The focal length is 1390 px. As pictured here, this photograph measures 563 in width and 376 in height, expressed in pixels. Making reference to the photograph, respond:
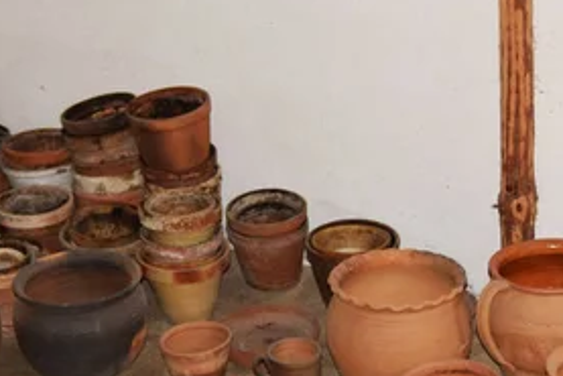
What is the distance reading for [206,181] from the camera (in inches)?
208

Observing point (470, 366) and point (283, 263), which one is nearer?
point (470, 366)

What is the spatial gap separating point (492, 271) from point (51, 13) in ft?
7.35

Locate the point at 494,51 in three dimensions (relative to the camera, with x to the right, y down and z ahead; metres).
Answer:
(0.74, -0.47, 4.78)

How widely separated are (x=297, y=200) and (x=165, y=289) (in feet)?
2.00

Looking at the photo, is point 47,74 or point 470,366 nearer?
point 470,366

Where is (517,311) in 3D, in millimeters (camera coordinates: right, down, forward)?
(753, 396, 4388)

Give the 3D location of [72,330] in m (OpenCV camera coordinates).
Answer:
(-0.70, 0.48, 4.69)

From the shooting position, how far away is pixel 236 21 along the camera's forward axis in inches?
208

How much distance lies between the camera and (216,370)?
4.68 m

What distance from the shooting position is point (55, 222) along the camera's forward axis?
538cm

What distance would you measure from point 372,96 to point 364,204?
45 centimetres

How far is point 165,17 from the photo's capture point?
5.45 meters

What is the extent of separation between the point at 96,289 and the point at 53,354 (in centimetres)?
37

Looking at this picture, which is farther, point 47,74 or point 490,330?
point 47,74

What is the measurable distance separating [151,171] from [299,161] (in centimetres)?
57

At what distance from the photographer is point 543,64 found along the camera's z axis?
470 centimetres

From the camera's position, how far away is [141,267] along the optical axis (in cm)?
513

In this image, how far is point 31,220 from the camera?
5.35m

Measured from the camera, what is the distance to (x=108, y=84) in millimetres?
5699

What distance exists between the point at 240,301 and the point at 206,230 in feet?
1.21
